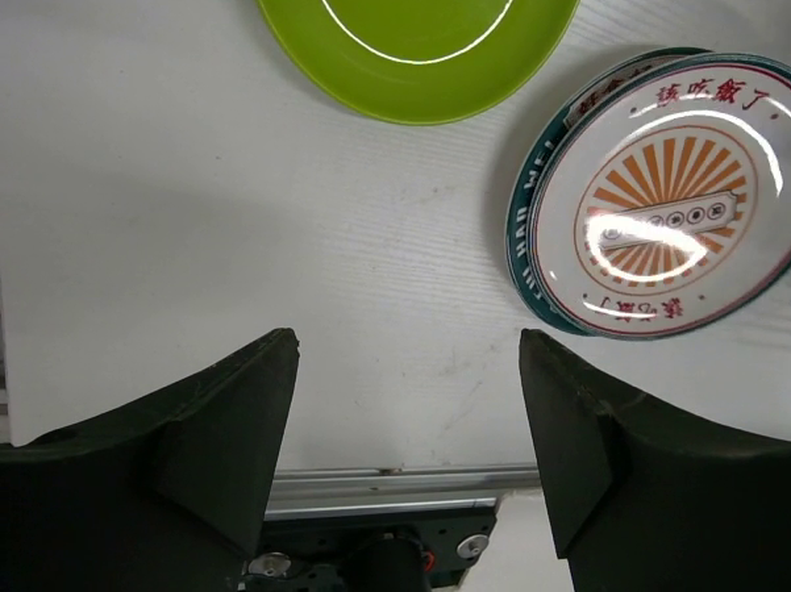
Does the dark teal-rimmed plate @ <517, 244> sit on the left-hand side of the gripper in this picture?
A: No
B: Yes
A

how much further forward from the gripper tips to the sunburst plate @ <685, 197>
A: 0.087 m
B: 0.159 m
B

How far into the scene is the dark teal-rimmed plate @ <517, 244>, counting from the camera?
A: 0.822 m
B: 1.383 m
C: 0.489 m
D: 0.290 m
D

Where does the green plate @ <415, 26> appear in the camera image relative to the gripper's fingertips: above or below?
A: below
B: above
B

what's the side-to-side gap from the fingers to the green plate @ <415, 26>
right by 0.002 m

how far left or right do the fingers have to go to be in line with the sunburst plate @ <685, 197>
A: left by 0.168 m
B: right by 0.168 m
B

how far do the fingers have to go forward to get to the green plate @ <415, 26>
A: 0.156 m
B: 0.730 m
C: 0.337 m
A

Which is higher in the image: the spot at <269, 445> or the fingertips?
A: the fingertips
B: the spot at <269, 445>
A

